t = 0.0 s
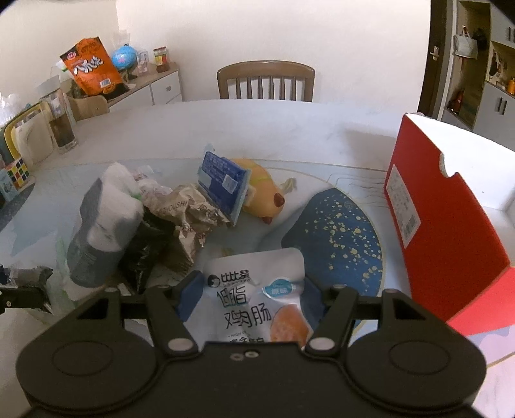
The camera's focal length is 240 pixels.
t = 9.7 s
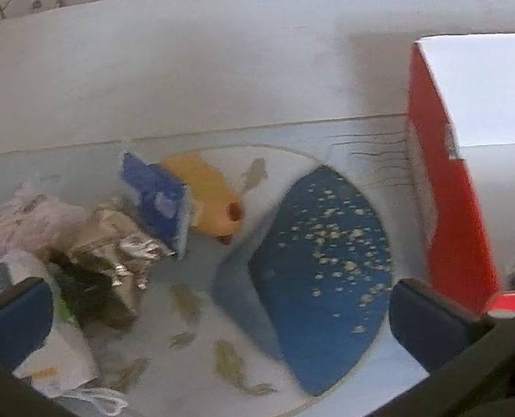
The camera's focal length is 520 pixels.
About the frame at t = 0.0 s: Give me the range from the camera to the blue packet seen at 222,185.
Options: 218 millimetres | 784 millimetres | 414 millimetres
218 millimetres
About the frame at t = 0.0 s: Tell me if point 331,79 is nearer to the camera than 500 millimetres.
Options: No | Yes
No
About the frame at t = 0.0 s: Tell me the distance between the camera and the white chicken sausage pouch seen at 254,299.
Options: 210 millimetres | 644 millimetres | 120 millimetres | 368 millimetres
120 millimetres
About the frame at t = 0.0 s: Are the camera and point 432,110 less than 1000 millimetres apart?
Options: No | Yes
No
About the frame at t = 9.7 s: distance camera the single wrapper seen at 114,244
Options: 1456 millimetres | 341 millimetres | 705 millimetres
341 millimetres
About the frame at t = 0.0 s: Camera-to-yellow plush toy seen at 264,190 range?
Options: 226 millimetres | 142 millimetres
226 millimetres
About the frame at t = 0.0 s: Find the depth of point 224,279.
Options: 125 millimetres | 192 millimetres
125 millimetres
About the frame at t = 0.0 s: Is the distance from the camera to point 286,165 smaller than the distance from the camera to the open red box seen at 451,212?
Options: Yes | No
No
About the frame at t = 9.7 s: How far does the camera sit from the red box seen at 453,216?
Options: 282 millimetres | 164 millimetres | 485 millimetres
282 millimetres
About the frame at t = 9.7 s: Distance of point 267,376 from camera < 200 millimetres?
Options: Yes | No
No
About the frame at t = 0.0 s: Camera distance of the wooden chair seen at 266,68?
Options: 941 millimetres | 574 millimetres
941 millimetres
